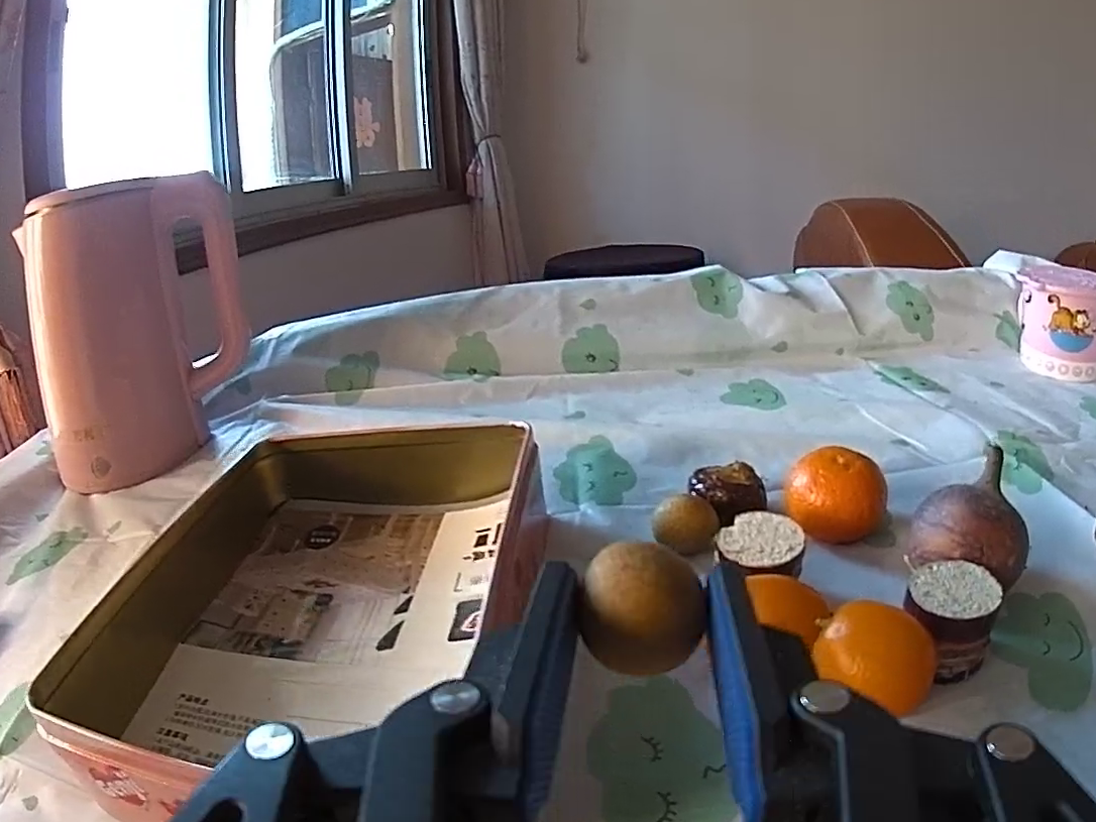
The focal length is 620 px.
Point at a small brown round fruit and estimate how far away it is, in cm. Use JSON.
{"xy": [644, 610], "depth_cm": 10.6}
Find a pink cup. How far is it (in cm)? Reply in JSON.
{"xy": [1070, 306], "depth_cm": 40.7}
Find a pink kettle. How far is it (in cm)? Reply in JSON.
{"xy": [122, 383], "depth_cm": 31.7}
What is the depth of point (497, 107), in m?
2.156
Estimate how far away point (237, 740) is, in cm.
15.4
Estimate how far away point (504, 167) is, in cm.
225.9
